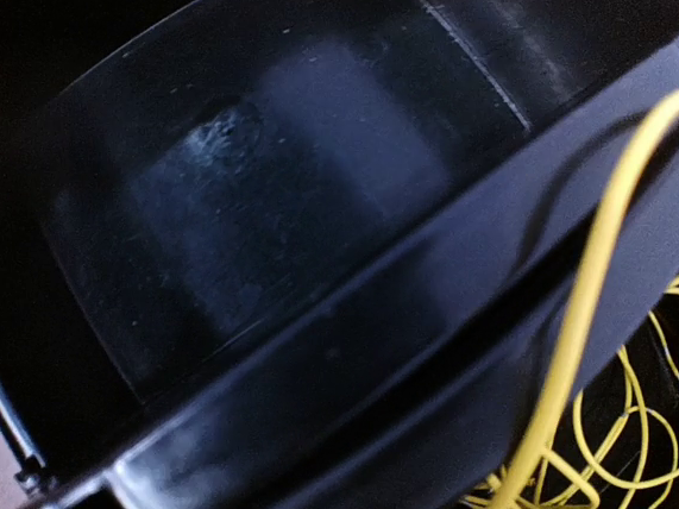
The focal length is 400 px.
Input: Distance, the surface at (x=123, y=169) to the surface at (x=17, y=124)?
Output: distance from the surface at (x=123, y=169) to the surface at (x=17, y=124) is roughly 5 cm
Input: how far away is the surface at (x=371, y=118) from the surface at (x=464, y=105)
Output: The segment joining the surface at (x=464, y=105) and the surface at (x=371, y=118) has a length of 3 cm.
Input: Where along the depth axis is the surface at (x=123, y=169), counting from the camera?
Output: The image puts the surface at (x=123, y=169) at a depth of 10 cm.
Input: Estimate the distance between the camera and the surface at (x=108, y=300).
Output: The depth of the surface at (x=108, y=300) is 10 cm.
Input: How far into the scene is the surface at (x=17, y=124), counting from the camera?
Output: The surface at (x=17, y=124) is at a depth of 10 cm.
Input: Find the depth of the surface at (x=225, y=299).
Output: The surface at (x=225, y=299) appears at a camera distance of 10 cm.
